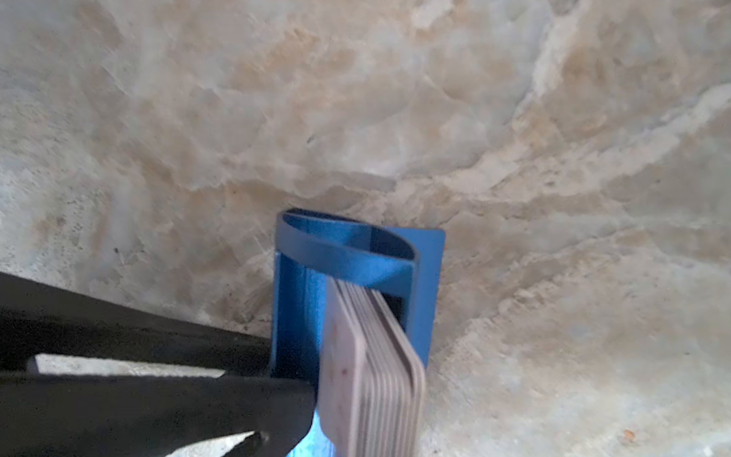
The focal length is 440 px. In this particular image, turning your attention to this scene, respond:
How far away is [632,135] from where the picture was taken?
0.107 m

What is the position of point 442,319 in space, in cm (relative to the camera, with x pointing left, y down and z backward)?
(-2.2, 2.5, -12.4)

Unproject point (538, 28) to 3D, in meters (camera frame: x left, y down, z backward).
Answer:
(-0.043, -0.045, -0.110)

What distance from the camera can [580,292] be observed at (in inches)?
4.47

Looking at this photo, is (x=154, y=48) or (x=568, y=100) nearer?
(x=568, y=100)

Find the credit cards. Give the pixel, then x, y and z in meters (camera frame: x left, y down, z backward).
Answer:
(378, 430), at (-0.002, 0.029, -0.063)

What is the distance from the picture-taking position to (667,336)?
0.109 meters

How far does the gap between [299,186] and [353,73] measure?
33 mm

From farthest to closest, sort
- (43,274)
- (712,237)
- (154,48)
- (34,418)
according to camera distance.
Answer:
(43,274), (154,48), (712,237), (34,418)

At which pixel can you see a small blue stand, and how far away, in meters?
[300, 329], 0.117 meters

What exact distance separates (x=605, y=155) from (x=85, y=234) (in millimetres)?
160

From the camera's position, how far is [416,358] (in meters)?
0.068

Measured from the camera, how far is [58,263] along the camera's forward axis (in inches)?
6.11

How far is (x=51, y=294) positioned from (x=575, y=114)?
0.135 metres

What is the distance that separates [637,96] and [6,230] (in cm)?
19.9

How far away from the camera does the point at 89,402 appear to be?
75mm

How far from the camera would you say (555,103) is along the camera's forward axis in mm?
111

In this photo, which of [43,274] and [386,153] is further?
[43,274]

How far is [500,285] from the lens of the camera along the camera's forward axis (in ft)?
0.390
